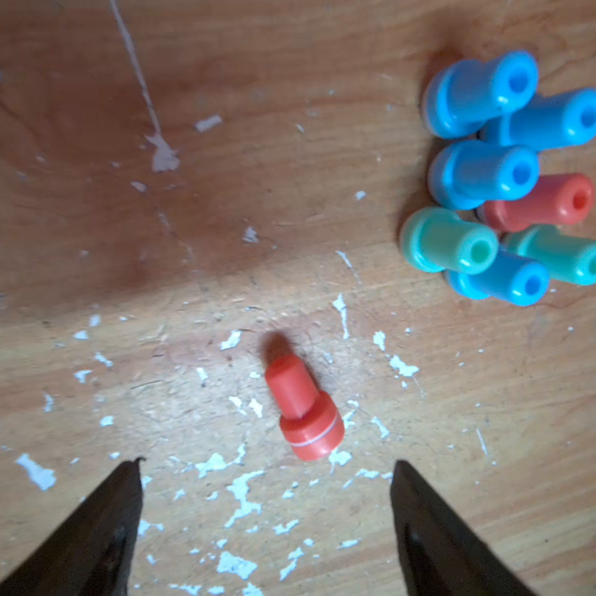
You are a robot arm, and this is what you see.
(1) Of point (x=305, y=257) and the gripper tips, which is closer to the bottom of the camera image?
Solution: The gripper tips are closer to the bottom edge than point (x=305, y=257).
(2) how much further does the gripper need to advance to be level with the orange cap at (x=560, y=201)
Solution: Still 0.060 metres.
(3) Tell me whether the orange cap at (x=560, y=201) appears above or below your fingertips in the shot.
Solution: In the shot, the orange cap at (x=560, y=201) is above the fingertips.
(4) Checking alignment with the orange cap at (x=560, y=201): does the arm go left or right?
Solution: Should be right.
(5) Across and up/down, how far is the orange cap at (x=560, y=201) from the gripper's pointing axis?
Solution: It's 0.109 metres to the right and 0.059 metres up in the gripper's frame.
